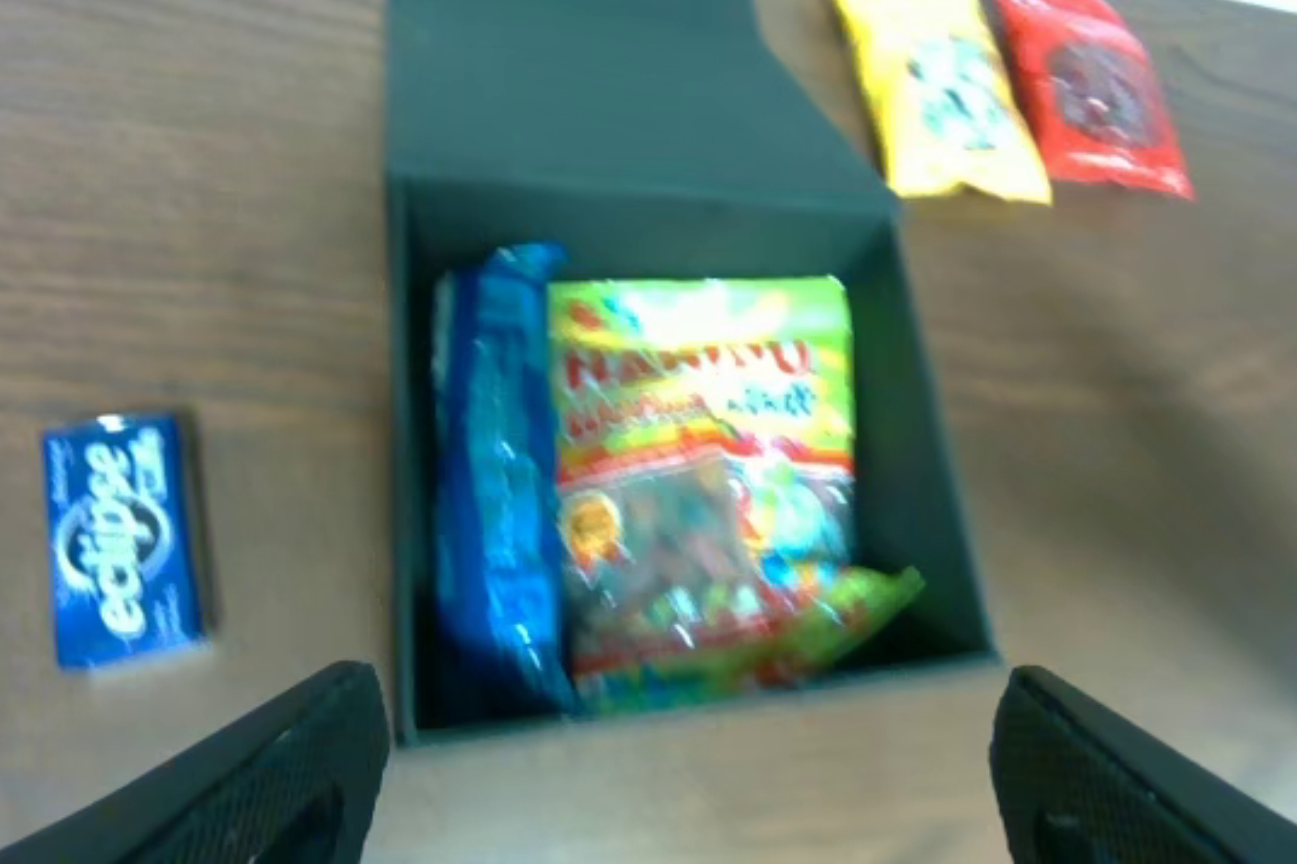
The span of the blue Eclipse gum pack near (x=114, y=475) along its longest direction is 8.0 cm.
